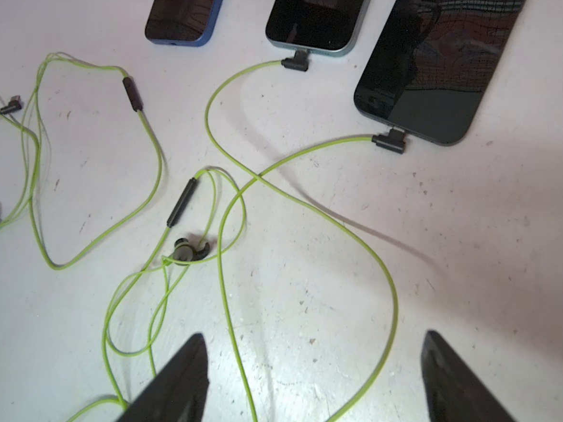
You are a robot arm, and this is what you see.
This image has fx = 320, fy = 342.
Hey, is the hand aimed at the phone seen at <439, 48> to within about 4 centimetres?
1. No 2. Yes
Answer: 1.
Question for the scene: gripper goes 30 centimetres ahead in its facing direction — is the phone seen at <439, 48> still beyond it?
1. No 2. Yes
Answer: 1.
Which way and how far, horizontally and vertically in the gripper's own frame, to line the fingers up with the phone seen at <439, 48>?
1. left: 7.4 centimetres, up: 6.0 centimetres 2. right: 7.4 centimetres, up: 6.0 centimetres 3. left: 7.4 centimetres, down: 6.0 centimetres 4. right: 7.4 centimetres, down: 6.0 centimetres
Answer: 2.
